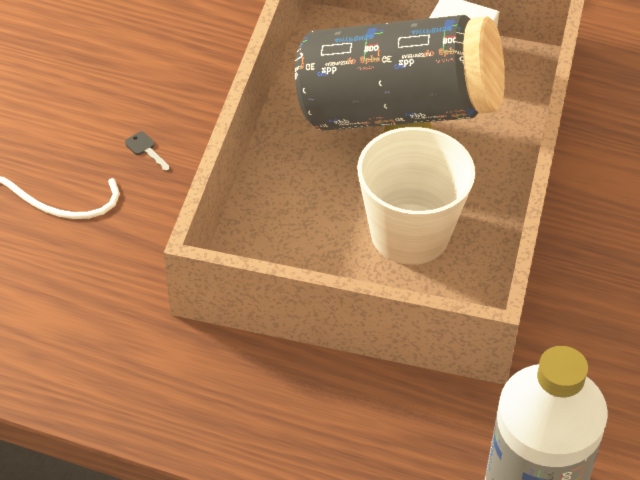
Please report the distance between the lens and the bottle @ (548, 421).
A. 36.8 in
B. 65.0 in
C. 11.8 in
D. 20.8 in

A.

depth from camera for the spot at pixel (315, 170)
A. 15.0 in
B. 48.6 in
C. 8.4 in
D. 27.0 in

B.

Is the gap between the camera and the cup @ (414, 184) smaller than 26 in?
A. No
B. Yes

A.

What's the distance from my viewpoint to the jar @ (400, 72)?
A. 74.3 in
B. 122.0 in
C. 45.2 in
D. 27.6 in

C.

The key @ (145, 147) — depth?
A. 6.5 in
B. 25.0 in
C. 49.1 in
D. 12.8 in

C.

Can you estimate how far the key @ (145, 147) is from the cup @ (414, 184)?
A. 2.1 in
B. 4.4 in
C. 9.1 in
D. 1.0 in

C.

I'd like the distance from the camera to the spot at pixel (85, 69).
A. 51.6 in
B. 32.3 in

A.

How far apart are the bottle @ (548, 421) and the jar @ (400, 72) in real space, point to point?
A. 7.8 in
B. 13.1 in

B.

